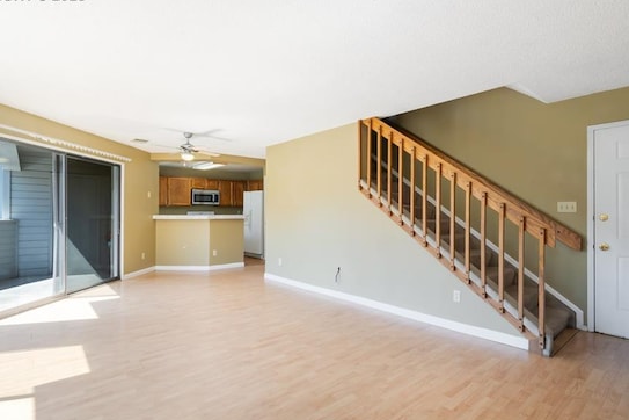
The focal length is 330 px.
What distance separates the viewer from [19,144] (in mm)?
3874

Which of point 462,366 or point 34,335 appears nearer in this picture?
point 462,366

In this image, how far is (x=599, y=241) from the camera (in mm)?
3236

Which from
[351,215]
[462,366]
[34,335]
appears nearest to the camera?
[462,366]

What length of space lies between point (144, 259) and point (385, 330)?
4.83 metres

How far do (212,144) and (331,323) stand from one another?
3.66 metres

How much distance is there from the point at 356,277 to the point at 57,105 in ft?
12.9

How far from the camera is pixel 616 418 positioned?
6.37 ft

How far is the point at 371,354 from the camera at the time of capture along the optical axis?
2789 millimetres

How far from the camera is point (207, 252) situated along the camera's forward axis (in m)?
6.54

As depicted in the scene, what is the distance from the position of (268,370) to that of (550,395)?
6.25 feet

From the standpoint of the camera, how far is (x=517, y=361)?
8.76 ft

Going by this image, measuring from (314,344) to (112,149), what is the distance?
14.9 feet

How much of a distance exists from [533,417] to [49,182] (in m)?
5.63

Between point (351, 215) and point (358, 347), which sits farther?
point (351, 215)

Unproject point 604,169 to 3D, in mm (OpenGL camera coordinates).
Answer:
(2789, 385, -3203)

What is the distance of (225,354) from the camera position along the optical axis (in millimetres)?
2758

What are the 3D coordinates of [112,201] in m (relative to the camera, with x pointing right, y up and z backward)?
(-3.40, 0.15, -5.64)

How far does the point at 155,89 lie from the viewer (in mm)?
3112

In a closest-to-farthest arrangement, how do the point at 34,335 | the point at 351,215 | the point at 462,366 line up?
the point at 462,366
the point at 34,335
the point at 351,215

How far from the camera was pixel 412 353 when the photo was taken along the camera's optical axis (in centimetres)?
282

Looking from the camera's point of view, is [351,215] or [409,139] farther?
[351,215]

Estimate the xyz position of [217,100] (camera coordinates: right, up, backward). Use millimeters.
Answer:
(-997, 1123, -3412)
